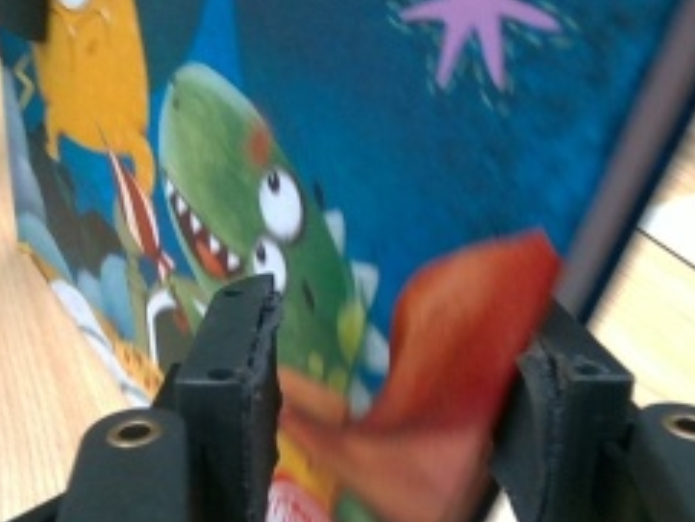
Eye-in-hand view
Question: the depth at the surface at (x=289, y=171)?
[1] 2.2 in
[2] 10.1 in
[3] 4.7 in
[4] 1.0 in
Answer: 3

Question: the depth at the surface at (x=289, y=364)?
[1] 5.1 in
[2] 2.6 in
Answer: 1

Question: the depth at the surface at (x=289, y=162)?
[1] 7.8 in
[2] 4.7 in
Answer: 2

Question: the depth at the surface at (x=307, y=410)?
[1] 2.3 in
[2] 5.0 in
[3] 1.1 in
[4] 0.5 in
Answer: 2

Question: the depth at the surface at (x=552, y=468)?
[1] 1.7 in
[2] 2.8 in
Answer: 2

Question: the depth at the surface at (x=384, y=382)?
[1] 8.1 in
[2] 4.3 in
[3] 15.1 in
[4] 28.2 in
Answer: 2

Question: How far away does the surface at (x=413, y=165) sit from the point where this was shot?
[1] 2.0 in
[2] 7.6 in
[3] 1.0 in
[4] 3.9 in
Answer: 4

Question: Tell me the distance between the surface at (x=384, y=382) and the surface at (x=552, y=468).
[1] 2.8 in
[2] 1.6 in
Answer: 2

